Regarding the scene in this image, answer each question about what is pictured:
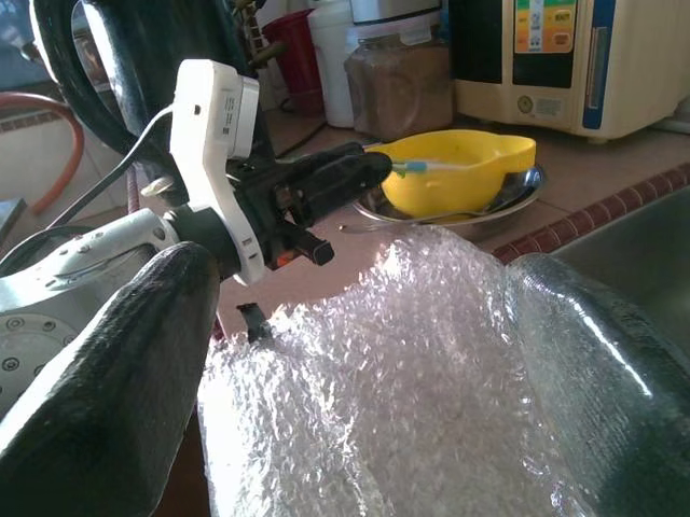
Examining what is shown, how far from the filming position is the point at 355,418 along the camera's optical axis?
19.0 cm

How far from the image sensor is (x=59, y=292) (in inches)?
7.14

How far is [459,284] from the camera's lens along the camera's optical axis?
23.9cm

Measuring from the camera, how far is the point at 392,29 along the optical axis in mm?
490

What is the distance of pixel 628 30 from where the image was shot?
35.2 cm

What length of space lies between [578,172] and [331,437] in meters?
0.342

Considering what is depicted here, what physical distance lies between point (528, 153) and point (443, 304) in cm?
16.1

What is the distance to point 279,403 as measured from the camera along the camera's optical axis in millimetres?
213

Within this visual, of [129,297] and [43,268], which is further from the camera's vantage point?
[43,268]

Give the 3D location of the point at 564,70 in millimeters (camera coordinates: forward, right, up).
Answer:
(404, 211, 172)

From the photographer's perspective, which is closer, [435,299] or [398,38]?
[435,299]

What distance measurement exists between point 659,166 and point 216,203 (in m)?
0.385

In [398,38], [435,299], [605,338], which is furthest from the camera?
[398,38]

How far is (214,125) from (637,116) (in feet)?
1.287

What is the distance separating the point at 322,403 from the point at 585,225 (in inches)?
10.12

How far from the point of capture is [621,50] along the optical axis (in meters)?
0.360

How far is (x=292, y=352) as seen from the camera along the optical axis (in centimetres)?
24.1

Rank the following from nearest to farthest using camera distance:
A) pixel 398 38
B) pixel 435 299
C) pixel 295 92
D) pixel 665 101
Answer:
pixel 435 299
pixel 665 101
pixel 398 38
pixel 295 92

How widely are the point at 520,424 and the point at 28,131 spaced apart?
2.806 feet

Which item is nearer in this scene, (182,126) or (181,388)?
(181,388)

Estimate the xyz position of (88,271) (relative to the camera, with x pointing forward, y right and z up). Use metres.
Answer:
(0.190, -0.112, -0.009)

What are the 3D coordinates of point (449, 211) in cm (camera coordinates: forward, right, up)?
(32.9, 8.2, 3.1)

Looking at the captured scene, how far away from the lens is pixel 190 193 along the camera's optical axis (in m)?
0.231
